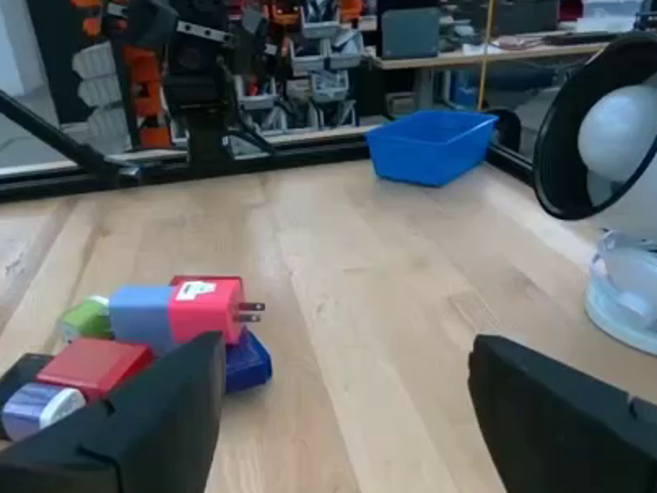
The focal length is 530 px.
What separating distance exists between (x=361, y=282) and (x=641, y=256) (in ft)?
0.659

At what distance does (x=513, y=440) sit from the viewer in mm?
88

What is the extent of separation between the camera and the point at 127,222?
0.589 m

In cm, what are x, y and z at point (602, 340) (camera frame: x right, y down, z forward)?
(18.2, 6.3, 36.1)

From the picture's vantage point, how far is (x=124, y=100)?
256.8 cm

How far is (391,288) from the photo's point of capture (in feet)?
1.417

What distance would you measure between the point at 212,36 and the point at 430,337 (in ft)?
1.203

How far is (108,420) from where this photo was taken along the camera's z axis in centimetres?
6.4

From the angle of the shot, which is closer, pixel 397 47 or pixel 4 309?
pixel 4 309

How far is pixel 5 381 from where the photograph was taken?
1.030 feet

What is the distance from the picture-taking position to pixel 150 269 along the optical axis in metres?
0.483

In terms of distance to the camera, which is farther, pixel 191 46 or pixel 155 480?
pixel 191 46

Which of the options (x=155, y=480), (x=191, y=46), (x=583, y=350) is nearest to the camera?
(x=155, y=480)

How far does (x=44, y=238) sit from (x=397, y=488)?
47.4 centimetres

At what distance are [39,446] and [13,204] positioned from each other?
2.369 ft

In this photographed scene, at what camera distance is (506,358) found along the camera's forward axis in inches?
3.57

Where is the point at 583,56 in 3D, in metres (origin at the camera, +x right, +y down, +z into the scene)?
(1.072, -0.804, 2.311)

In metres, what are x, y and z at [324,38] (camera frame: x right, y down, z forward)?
(-0.021, -0.847, 2.166)

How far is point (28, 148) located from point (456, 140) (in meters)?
3.431

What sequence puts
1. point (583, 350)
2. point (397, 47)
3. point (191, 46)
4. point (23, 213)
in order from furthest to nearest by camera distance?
point (397, 47)
point (23, 213)
point (191, 46)
point (583, 350)

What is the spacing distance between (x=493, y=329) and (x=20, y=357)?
32.5cm

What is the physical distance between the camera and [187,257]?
0.501 m

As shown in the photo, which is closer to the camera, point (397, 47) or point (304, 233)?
point (304, 233)
